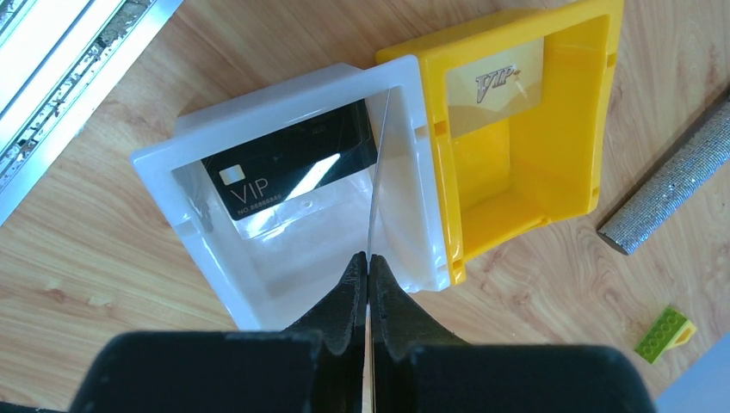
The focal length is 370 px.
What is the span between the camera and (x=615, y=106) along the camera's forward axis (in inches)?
13.21

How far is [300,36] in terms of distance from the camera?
20.8 cm

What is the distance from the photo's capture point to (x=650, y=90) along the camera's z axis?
345mm

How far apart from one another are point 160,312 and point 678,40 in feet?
1.574

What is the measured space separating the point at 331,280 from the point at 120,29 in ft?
0.659

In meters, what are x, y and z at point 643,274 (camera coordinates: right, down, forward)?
(0.380, 0.090, 0.515)

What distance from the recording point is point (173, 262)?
0.787 ft

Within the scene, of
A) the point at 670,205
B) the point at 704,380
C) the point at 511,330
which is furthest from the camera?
the point at 704,380

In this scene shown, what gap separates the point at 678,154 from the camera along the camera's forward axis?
387 mm

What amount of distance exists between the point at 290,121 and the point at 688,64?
1.312 ft

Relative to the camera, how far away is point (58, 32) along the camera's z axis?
18.4cm

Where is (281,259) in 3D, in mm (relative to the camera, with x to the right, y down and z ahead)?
(-65, 35, 268)

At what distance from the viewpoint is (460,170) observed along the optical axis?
295 millimetres

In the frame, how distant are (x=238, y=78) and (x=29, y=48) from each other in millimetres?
99

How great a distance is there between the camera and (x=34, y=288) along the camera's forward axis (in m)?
0.215

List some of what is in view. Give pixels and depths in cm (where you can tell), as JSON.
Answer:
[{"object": "white tray", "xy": [194, 232], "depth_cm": 15.4}, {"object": "yellow tray", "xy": [441, 169], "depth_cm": 18.9}, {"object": "black VIP card", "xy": [287, 169], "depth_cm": 20.4}, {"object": "gold VIP card", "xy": [494, 83], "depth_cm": 22.5}, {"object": "green brick", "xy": [663, 331], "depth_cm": 60.2}, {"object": "thin credit card", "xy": [379, 163]}]

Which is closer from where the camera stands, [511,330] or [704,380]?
[511,330]

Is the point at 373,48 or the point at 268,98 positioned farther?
the point at 373,48
